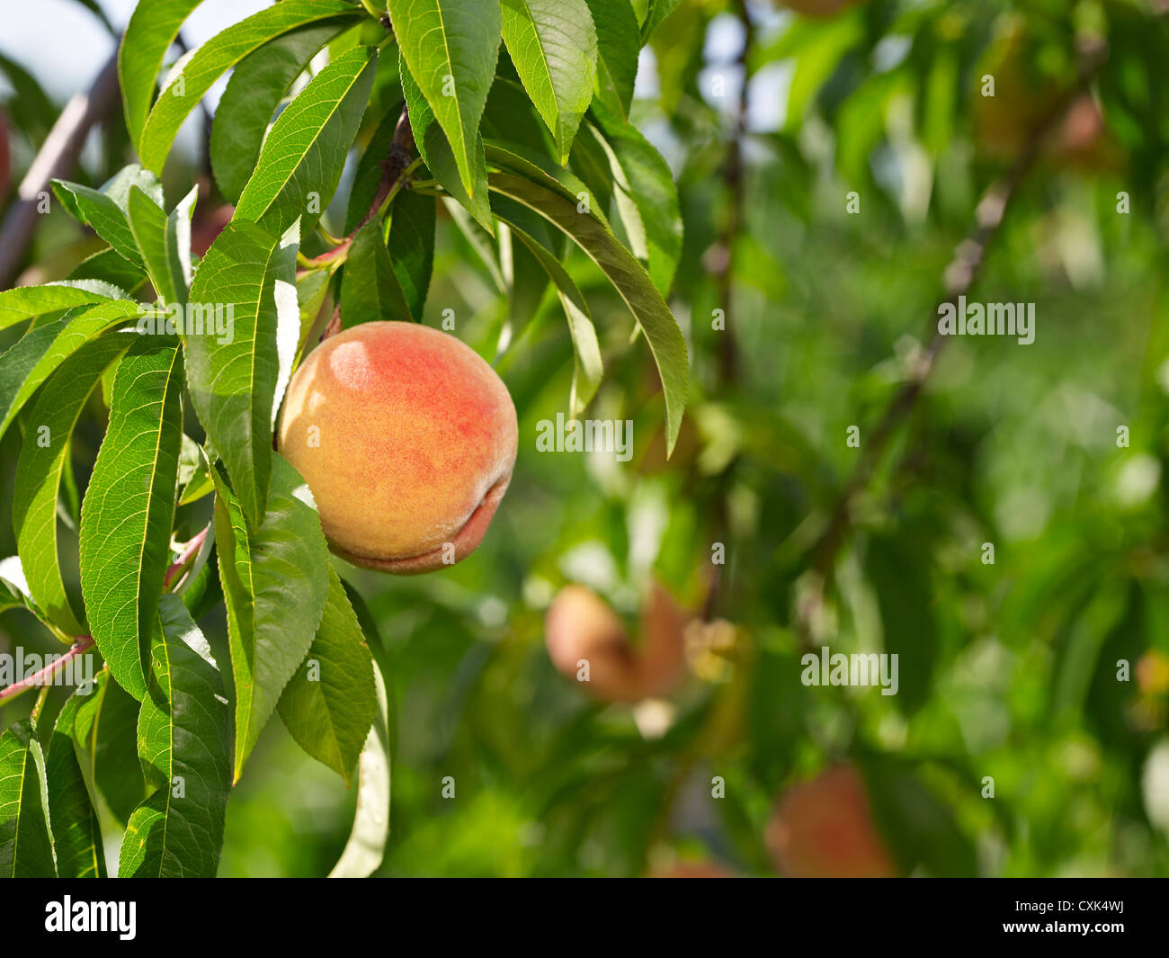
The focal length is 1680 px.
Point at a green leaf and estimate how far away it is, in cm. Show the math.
Position in the image: (132, 508)
Opposite edges: (118, 684), (153, 339)
Size in pixels = √((153 - 118)² + (684 - 339)²) = 347 px
Physical size ≈ 10.4 cm
Distance from the camera = focal length × physical size / size in pixels = 1680 × 10.4 / 347 = 50.4 cm
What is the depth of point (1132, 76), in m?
0.92
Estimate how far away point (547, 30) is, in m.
0.51
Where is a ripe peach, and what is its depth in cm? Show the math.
Position in the image: (401, 443)
Opposite edges: (357, 326), (443, 563)
Size in pixels = √((443 - 357)² + (563 - 326)²) = 252 px
Physical size ≈ 8.0 cm
Distance from the camera = focal length × physical size / size in pixels = 1680 × 8.0 / 252 = 53.3 cm
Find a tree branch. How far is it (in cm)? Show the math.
Position in the image: (955, 290)
Opposite edges: (806, 622), (1095, 47)
Size in pixels = √((1095 - 806)² + (622 - 47)²) = 644 px
Physical size ≈ 37.8 cm
Distance from the camera = focal length × physical size / size in pixels = 1680 × 37.8 / 644 = 98.6 cm
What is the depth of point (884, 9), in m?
0.93
